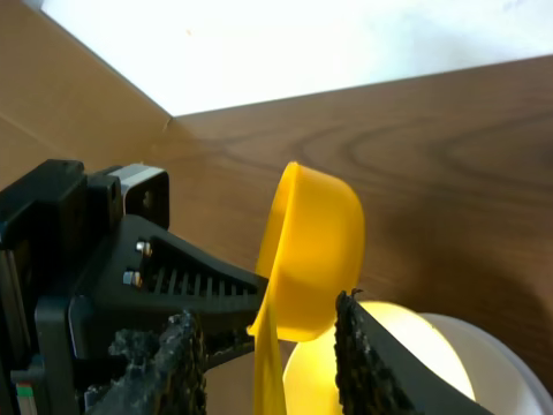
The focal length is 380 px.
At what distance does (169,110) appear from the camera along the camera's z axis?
2.891 feet

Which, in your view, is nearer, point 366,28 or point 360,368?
point 360,368

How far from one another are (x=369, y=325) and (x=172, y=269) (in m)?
0.092

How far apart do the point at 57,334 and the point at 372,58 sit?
17.20 inches

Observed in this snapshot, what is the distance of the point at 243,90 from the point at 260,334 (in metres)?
0.570

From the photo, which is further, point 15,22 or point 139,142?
point 139,142

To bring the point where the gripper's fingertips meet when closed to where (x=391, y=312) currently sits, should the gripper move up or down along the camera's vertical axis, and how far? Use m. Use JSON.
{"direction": "down", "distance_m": 0.028}

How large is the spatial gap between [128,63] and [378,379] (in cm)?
83.0

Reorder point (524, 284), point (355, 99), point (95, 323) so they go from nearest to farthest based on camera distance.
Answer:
point (95, 323)
point (524, 284)
point (355, 99)

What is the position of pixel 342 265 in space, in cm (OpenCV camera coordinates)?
(2.4, 2.1, 13.7)

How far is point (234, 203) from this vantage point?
0.552m

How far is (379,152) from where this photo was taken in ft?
1.371

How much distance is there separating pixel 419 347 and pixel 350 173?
0.247 metres

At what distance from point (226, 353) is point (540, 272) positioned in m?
0.239

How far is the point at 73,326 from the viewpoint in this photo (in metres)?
0.104

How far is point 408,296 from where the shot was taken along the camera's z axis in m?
0.315

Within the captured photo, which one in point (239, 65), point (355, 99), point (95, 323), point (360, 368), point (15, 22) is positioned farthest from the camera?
point (15, 22)

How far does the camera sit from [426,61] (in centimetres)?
41.3

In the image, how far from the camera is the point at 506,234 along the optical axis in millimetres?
293

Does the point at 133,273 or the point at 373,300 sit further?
the point at 373,300

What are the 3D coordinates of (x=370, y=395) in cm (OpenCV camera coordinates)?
(1.6, 3.2, 6.5)

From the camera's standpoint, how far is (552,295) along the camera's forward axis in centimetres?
25.6

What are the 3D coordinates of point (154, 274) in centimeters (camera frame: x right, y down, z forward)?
(-4.7, 2.6, 14.1)

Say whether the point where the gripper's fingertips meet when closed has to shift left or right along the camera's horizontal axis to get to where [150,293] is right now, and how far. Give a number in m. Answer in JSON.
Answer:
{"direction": "left", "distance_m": 0.037}

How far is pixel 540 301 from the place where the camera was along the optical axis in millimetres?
258

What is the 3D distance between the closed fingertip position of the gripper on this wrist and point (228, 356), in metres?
0.051

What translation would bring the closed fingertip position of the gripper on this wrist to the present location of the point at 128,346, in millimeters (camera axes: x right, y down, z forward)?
(-40, 9, 18)
